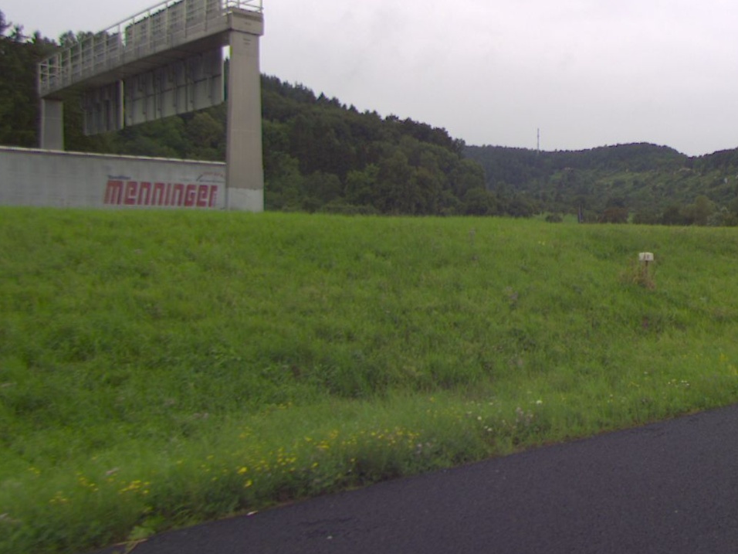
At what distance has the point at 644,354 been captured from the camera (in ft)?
33.2

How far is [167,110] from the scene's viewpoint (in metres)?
30.9

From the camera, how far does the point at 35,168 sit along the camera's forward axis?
3117 cm

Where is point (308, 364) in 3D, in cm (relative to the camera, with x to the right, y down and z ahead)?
(-65, 95, 894)

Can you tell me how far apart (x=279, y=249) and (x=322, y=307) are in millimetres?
3245

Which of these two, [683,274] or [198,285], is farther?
[683,274]

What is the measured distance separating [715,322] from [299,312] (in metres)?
7.35

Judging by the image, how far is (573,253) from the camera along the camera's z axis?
16.2 metres

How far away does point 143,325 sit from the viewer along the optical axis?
905 cm

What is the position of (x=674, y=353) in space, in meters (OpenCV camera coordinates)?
(4.30, 1.05, 10.35)

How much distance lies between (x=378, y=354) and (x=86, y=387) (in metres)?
3.18

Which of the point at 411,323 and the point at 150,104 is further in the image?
the point at 150,104

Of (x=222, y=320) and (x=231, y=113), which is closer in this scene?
(x=222, y=320)

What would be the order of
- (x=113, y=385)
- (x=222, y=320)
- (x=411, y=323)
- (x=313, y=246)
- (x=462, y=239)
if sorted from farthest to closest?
1. (x=462, y=239)
2. (x=313, y=246)
3. (x=411, y=323)
4. (x=222, y=320)
5. (x=113, y=385)

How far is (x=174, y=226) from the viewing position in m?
13.8

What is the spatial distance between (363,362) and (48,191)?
25.7 m

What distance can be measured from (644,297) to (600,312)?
5.98ft

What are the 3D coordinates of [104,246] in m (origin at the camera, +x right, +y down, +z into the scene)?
(-3.74, -0.44, 11.85)

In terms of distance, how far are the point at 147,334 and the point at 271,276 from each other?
281 cm

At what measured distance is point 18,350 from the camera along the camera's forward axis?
8.29 m

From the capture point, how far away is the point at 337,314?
33.9 ft

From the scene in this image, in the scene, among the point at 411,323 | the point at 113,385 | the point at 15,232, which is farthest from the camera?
the point at 15,232

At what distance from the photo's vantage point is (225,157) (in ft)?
77.2
